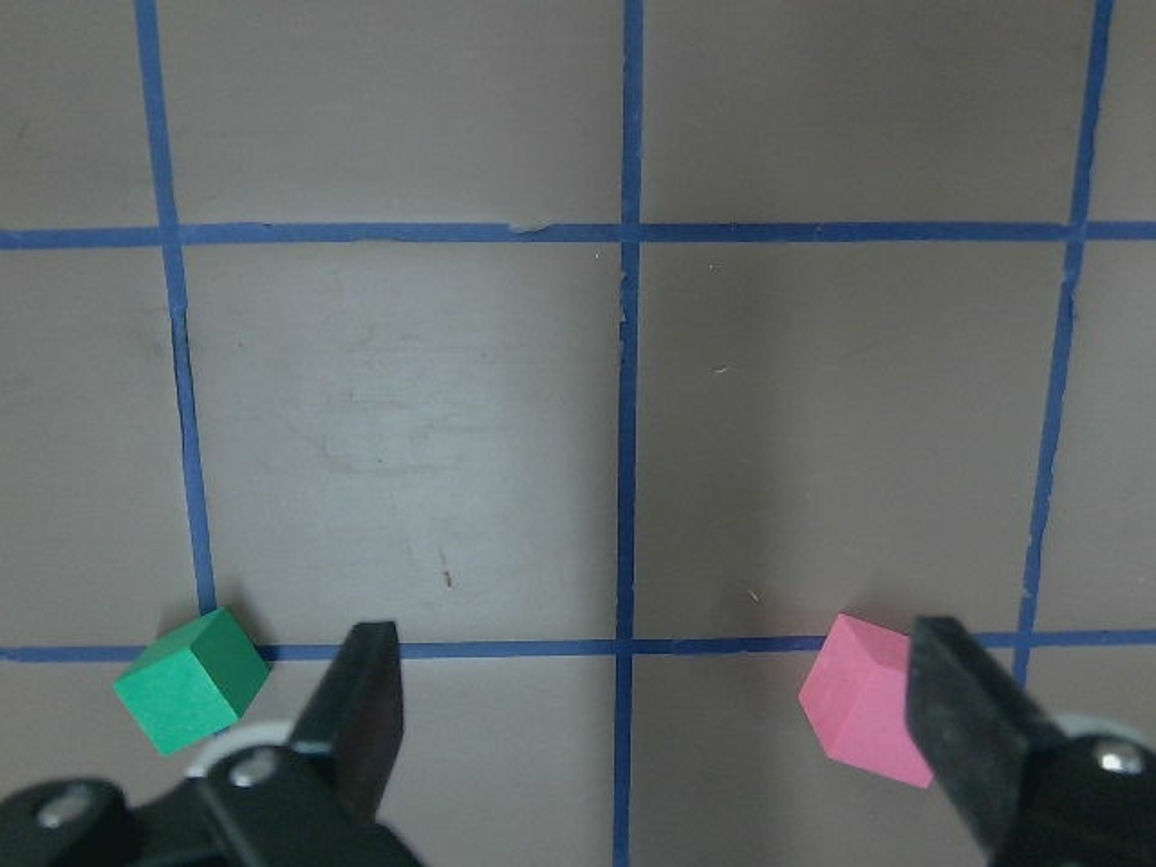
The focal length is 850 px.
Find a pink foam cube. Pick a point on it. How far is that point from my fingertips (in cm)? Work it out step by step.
Where the fingertips would meet: at (653, 636), depth ≈ 15.9 cm
Pink foam cube: at (853, 696), depth ≈ 44.7 cm
Forward = object depth − fingertip depth = 44.7 − 15.9 = 28.8 cm
Right of the fingertips ≈ 12.7 cm
Down from the fingertips ≈ 10.2 cm
Straight-line distance = √(forward² + right² + down²) = √(28.8² + 12.7² + 10.2²) = 33.1 cm
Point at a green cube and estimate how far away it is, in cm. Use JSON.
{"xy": [194, 681], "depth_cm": 43.8}
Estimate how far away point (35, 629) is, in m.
0.48
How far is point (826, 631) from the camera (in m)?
0.50
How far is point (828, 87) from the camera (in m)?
0.43
